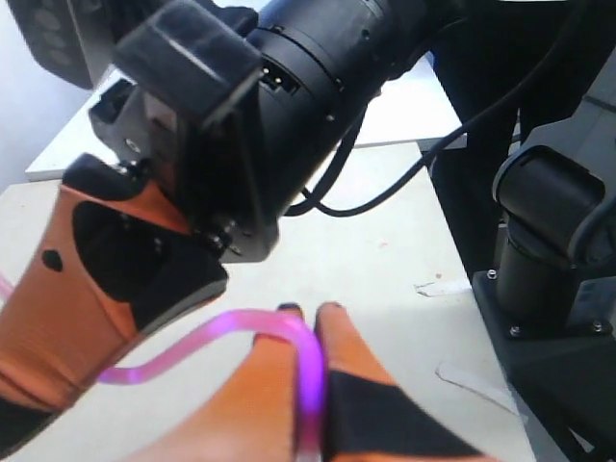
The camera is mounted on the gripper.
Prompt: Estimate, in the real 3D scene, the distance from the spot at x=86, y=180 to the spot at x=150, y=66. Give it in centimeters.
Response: Best guess: 4.7 centimeters.

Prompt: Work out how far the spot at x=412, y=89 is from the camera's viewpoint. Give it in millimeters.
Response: 812 millimeters.

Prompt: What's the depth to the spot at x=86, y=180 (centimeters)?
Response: Its depth is about 14.0 centimeters.

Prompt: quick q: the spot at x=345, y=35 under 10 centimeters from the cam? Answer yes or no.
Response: No

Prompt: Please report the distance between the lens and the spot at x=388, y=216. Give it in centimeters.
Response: 57.6 centimeters or so.

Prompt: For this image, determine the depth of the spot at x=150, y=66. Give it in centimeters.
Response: Approximately 11.1 centimeters.

